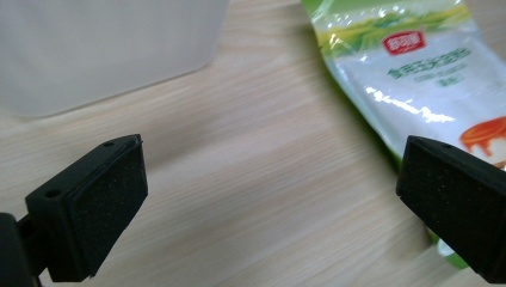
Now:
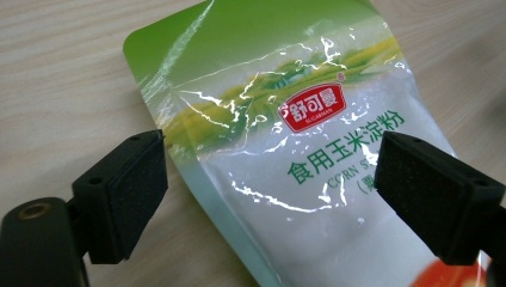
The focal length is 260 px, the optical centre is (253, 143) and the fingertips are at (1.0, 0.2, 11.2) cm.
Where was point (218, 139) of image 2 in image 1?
[346, 48]
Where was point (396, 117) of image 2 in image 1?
[465, 51]
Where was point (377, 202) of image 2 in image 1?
[448, 91]
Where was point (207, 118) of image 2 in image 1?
[341, 36]
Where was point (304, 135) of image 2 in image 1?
[398, 57]
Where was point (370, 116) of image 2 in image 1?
[444, 51]
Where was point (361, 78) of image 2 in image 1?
[437, 30]
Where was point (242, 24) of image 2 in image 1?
out of view
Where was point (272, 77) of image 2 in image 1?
[379, 20]
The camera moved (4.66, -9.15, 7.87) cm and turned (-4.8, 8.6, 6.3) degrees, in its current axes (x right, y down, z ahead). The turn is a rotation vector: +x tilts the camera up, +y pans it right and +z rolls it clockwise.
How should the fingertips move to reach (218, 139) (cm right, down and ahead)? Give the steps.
Match in image 1: (346, 48)
Lens distortion: small
Corrected for the turn = (346, 48) rotated by (4.8, -8.6, -6.3) degrees = (295, 19)
Disparity in y = 19 - 139 = -120 px
Pixels from centre = 19 - 143 = -124 px
Depth = (focal length * move down - pixels from centre * move ahead) / disparity = (260 * (-9.15) - (-124) * 7.87) / (-120) = (-2379 - (-975.88)) / (-120) = -1403.12 / (-120) = 11.7 cm
Right of the camera = (x - centre x) * depth / focal length = (218 - 253) * 11.7 / 260 = -1.6 cm
Down from the camera = (y - centre y) * depth / focal length = (139 - 143) * 11.7 / 260 = -0.2 cm
Offset = (right, down, depth) - fingertips = (-1.6, -0.2, 11.7) - (1.0, 0.2, 11.2) = (-2.6, -0.4, 0.5) cm
Would the fingertips close on that exact spot? maybe
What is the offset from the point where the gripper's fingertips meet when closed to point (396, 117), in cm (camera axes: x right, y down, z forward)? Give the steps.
Match in image 1: (465, 51)
Lens distortion: small
Corrected for the turn = (465, 51) rotated by (4.8, -8.6, -6.3) degrees = (401, 17)
Disparity in y = 17 - 117 = -100 px
Pixels from centre = 17 - 143 = -126 px
Depth = (focal length * move down - pixels from centre * move ahead) / disparity = (260 * (-9.15) - (-126) * 7.87) / (-100) = (-2379 - (-991.62)) / (-100) = -1387.38 / (-100) = 13.9 cm
Right of the camera = (x - centre x) * depth / focal length = (396 - 253) * 13.9 / 260 = 7.6 cm
Down from the camera = (y - centre y) * depth / focal length = (117 - 143) * 13.9 / 260 = -1.4 cm
Offset = (right, down, depth) - fingertips = (7.6, -1.4, 13.9) - (1.0, 0.2, 11.2) = (6.6, -1.6, 2.7) cm
Would the fingertips close on that exact spot? no
